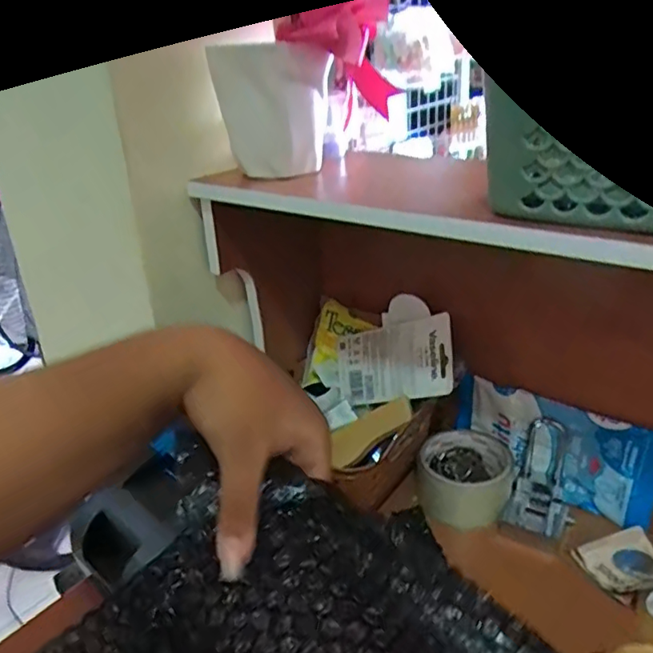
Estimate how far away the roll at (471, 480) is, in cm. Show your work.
Edges: (465, 430), (465, 530)
Actual size ≈ 9.5 cm
Size in pixels = 530 - 430 = 100 px
Focal length ≈ 590 px
Depth = focal length * actual size / size in pixels = 590 * 9.5 / 100 = 56.0 cm
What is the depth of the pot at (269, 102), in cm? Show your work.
Edges: (269, 42), (269, 179)
Actual size ≈ 11.0 cm
Size in pixels = 179 - 42 = 137 px
Depth = focal length * actual size / size in pixels = 590 * 11.0 / 137 = 47.4 cm
